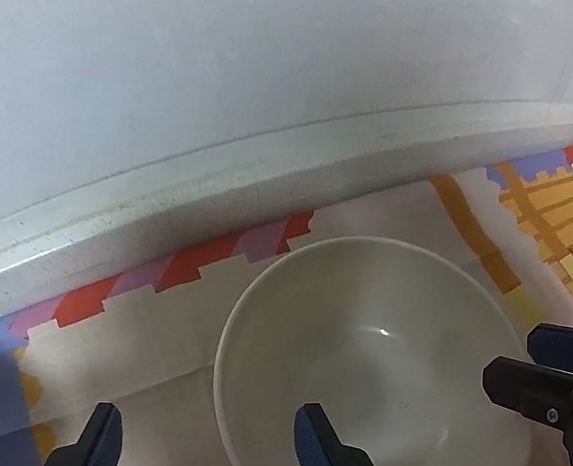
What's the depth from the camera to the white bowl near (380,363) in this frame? 18.4 cm
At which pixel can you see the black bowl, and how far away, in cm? No black bowl in view, so I can't say.
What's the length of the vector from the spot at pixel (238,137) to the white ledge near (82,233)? 9.2 cm
